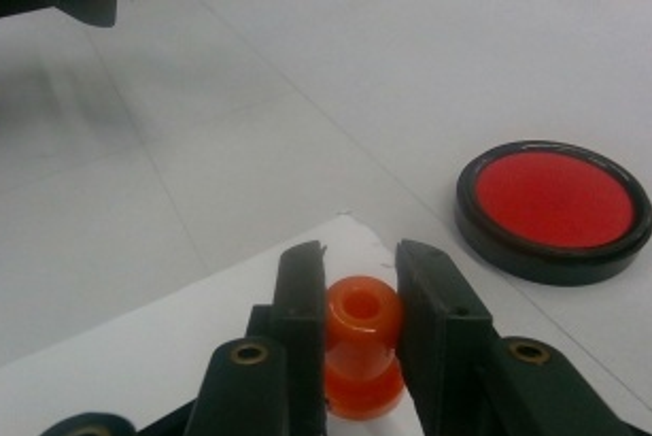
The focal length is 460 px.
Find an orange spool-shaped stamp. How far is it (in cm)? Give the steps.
Pixel: (362, 375)
Edges: (364, 277), (364, 417)
Apparent size = 417 - 277 = 140 px
Real size ≈ 3.0 cm
Depth = focal length × real size / apparent size = 460 × 3.0 / 140 = 9.9 cm
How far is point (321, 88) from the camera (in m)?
0.267
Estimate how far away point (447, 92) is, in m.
0.254
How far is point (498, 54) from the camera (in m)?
0.278
